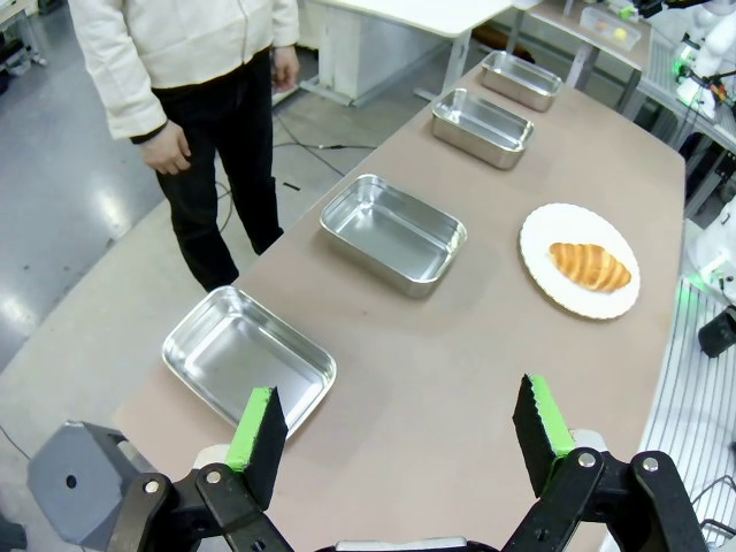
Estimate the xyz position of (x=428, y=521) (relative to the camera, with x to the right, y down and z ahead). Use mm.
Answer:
(67, 267, 409)

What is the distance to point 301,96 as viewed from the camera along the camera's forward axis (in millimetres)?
2268

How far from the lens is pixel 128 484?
2.454 feet

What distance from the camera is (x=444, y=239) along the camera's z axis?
0.59 meters

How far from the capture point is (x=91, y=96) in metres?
2.26

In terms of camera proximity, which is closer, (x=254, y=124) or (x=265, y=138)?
(x=254, y=124)

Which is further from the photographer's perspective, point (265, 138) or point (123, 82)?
point (265, 138)

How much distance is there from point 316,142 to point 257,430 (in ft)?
6.86

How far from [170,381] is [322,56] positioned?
2149 millimetres

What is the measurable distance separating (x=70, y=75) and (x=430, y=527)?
12.263ft

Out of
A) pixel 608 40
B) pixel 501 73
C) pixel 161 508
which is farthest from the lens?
pixel 608 40

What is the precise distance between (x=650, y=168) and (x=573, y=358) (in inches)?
23.20

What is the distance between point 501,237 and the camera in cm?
63.6

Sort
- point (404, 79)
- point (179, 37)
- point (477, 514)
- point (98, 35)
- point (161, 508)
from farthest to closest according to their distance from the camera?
point (404, 79) → point (179, 37) → point (98, 35) → point (477, 514) → point (161, 508)

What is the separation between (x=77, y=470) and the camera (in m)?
0.73

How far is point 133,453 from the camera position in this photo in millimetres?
1075

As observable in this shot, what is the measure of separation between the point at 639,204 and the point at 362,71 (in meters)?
1.78

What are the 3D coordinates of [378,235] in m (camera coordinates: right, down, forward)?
(0.016, -0.070, 0.615)

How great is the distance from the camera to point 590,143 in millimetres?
809

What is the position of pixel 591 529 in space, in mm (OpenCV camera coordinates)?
(281, 311, 406)

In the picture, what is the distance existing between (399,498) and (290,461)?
12.9 cm

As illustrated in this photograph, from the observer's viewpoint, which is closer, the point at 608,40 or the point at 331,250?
the point at 331,250

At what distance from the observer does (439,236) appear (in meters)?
0.59
